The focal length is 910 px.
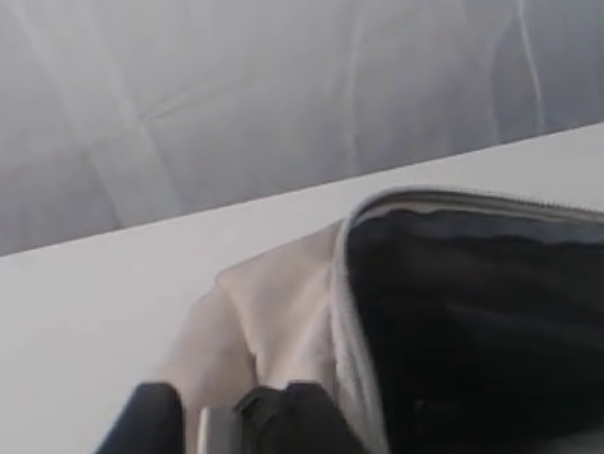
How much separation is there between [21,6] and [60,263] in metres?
0.21

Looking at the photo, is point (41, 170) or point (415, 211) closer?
point (415, 211)

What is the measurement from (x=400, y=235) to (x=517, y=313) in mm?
50

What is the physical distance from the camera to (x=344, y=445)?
3.91 inches

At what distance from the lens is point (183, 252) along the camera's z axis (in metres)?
0.70

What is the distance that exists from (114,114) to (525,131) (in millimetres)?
334

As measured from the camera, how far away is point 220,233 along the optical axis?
71.1 centimetres

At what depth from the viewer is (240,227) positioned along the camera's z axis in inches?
27.88

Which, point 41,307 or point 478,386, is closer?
point 478,386

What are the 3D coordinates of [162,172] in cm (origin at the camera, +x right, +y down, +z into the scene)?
(-12.0, -4.7, 77.7)

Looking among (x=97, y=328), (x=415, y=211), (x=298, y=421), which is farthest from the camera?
(x=97, y=328)

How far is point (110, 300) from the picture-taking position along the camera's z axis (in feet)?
2.20

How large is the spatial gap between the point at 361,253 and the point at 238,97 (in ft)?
1.47

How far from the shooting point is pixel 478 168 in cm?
69.2

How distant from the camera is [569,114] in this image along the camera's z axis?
75.0 centimetres

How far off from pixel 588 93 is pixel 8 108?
0.47 meters

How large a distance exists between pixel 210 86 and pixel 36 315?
0.23 metres

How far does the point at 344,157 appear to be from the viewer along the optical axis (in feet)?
2.52

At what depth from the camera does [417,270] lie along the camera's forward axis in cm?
31.8

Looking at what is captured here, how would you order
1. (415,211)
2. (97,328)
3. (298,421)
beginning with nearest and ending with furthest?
1. (298,421)
2. (415,211)
3. (97,328)

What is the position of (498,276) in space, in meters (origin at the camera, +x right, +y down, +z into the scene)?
(0.066, 0.016, 0.316)

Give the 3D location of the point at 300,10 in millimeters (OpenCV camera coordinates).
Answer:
(-2, -164, 690)

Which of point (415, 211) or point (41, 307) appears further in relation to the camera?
point (41, 307)
